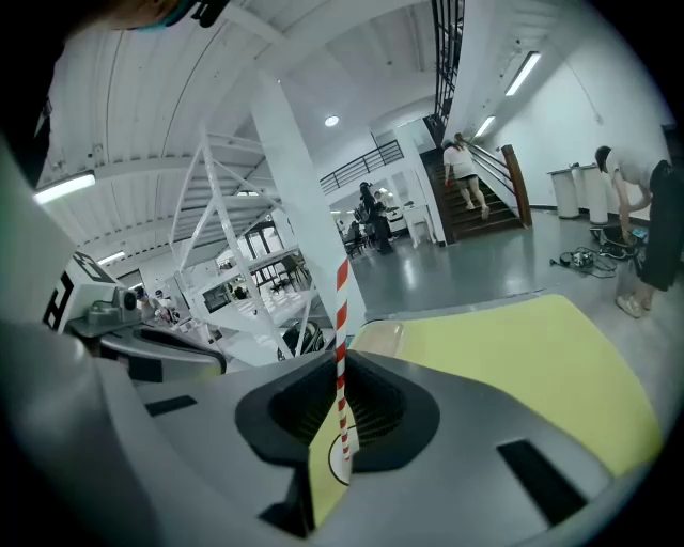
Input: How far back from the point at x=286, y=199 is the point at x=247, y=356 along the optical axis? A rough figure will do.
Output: 0.5 metres
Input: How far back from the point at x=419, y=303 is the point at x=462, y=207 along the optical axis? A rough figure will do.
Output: 1.4 metres
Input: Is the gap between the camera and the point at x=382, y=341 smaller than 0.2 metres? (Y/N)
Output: N
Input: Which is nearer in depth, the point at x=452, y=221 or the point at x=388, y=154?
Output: the point at x=452, y=221
